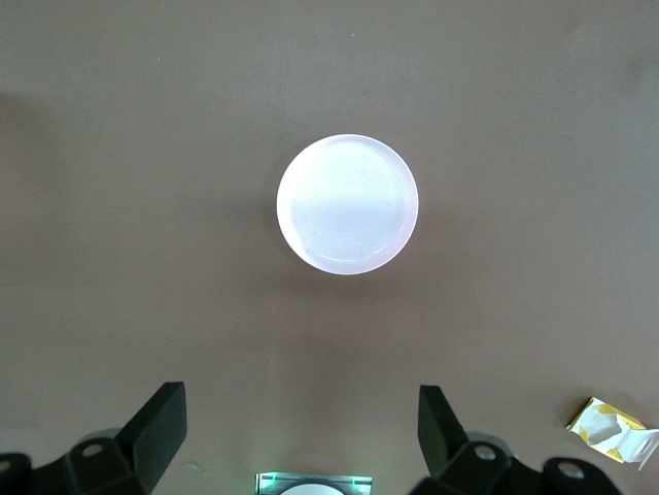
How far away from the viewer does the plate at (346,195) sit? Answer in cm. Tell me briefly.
52.8 centimeters from the camera.

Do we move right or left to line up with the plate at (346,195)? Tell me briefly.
Right, that's it.

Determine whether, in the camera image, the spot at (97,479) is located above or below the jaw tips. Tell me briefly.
In the camera image, the spot at (97,479) is below the jaw tips.

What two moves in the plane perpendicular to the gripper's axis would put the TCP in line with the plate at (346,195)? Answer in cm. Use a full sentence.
Move the gripper 3.3 centimeters to the right and 8.8 centimeters up.

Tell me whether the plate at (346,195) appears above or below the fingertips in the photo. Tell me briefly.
The plate at (346,195) appears above the fingertips in the photo.

